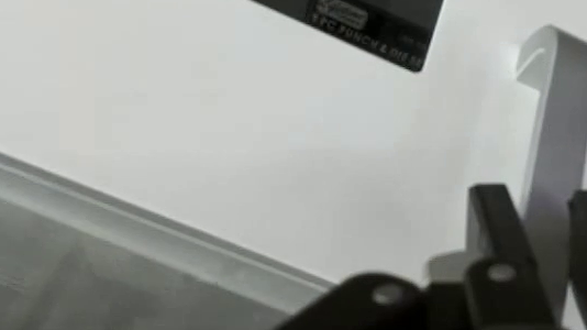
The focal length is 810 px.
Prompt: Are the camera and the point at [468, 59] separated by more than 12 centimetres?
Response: Yes.

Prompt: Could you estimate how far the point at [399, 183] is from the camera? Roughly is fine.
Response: 19 centimetres.

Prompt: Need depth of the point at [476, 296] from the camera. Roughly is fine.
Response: 12 centimetres.

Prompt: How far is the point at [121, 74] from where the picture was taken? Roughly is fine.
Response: 19 centimetres.

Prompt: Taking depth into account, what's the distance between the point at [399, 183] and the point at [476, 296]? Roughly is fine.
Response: 7 centimetres.

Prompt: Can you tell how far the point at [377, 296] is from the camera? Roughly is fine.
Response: 12 centimetres.

